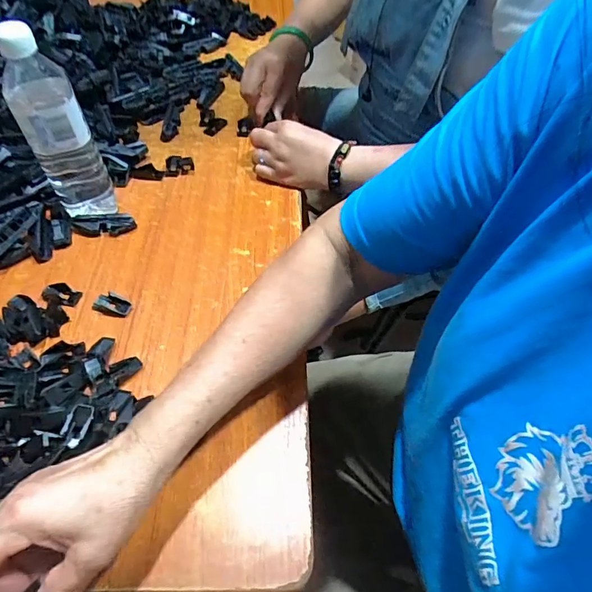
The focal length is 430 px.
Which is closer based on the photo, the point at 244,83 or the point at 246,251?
the point at 246,251

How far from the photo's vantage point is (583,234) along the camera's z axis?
20.8 cm

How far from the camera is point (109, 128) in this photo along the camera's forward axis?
2.038ft

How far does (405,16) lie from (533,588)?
0.591 m

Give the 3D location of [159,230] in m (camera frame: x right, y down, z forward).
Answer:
(-0.170, -0.082, 0.541)

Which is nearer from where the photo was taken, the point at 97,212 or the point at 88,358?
the point at 88,358

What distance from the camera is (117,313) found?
1.519 ft

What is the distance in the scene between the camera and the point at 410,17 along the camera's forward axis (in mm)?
532

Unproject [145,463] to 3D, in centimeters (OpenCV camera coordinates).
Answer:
(-10.0, 11.2, 29.0)

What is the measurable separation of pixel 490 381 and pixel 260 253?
1.052 feet

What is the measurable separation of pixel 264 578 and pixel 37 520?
0.162 m

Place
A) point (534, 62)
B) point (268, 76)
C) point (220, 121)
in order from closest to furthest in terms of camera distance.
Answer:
point (534, 62) → point (268, 76) → point (220, 121)

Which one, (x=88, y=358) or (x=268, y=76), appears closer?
(x=88, y=358)

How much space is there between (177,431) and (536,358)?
0.751ft

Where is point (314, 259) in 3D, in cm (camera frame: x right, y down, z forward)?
(1.5, -2.9, 34.7)

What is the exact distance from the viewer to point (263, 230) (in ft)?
1.784

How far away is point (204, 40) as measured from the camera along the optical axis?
840 mm

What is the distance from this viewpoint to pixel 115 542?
0.899 ft

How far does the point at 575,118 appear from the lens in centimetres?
20.0

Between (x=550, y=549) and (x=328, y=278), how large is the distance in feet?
0.707

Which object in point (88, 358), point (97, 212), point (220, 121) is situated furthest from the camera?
point (220, 121)

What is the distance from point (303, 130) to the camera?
0.565 m

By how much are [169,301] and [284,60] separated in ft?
1.274
